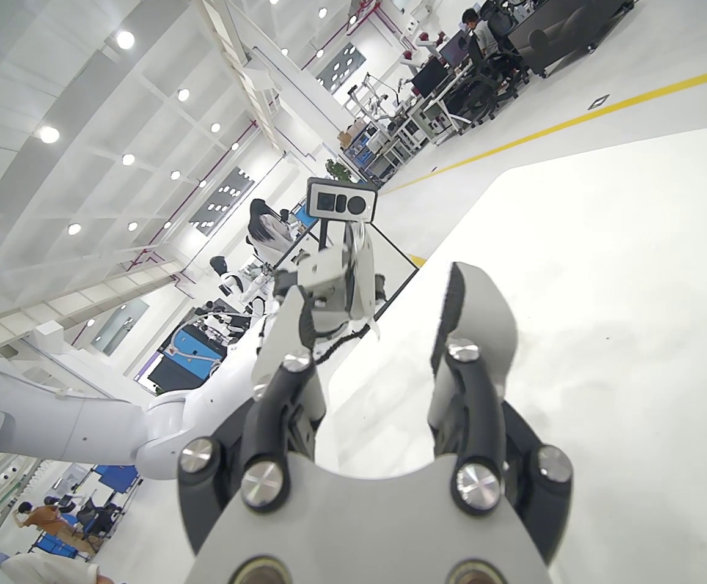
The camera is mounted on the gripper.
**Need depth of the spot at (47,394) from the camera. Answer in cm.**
37.2

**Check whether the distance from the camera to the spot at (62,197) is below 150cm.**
nope

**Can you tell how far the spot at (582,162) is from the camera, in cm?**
40.3

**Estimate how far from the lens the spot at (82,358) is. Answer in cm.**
398.1

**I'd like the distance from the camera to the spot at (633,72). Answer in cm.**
164.9

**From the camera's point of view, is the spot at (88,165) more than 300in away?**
nope

